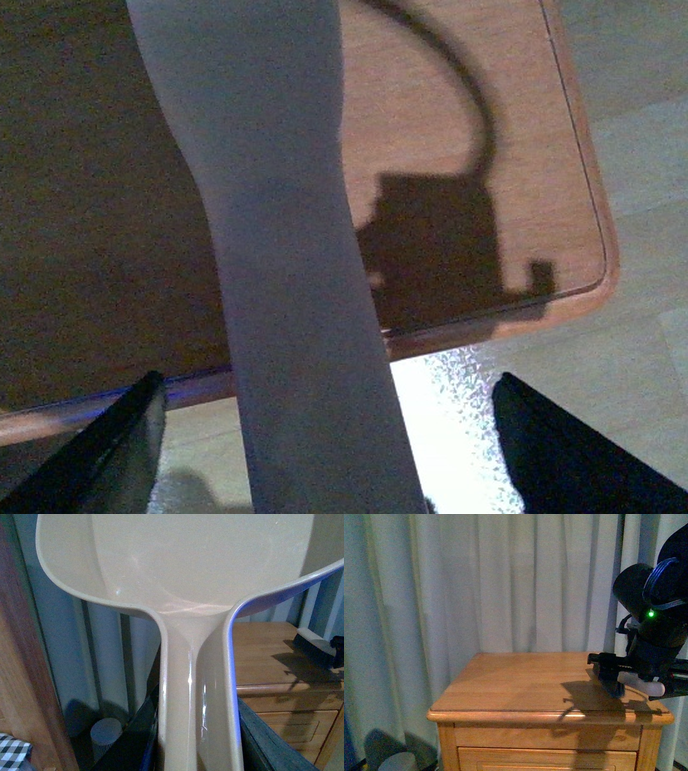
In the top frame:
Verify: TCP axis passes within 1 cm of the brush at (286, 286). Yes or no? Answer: no
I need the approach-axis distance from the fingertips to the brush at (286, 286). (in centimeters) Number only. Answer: 0.5
